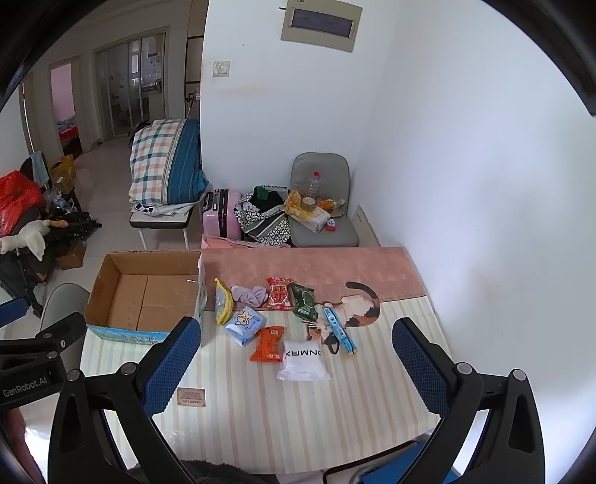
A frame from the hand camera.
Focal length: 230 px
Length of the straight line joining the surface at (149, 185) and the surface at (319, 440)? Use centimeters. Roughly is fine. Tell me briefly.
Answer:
Roughly 145 cm in a straight line.
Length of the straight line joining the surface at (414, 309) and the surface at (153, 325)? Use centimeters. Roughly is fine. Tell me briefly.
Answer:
Roughly 83 cm in a straight line.
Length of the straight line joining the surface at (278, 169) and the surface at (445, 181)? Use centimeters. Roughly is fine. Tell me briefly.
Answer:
Roughly 99 cm in a straight line.
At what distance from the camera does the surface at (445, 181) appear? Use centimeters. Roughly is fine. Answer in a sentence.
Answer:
Its depth is about 64 cm.
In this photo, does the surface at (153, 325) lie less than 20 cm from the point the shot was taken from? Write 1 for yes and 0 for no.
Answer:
0
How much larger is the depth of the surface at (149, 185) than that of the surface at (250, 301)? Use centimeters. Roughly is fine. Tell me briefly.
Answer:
52 cm, approximately.
